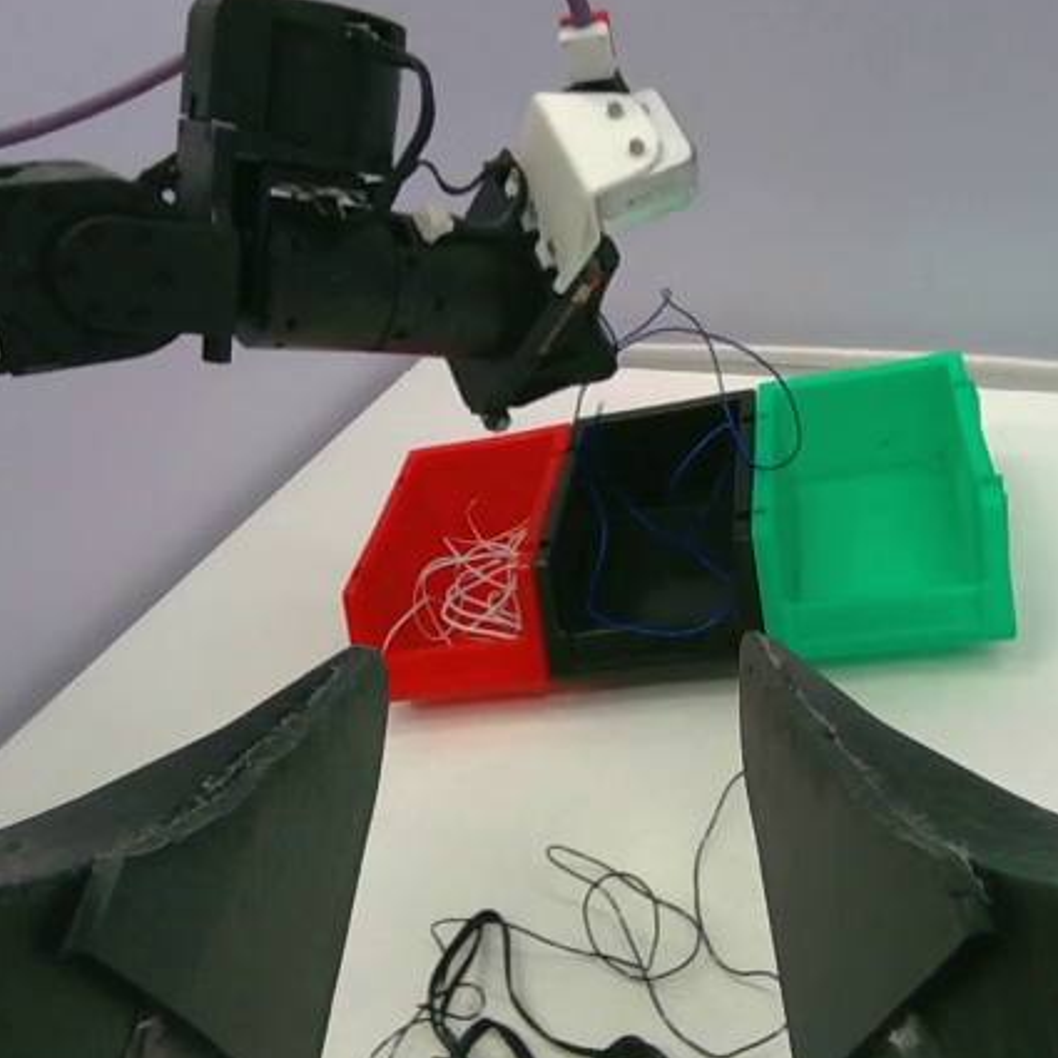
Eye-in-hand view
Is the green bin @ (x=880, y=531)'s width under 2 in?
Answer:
no
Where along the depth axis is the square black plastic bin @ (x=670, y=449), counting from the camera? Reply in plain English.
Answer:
From the lens, the square black plastic bin @ (x=670, y=449) is about 25.0 in away.
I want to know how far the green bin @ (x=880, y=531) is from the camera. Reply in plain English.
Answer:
The distance between the lens and the green bin @ (x=880, y=531) is 23.0 in.
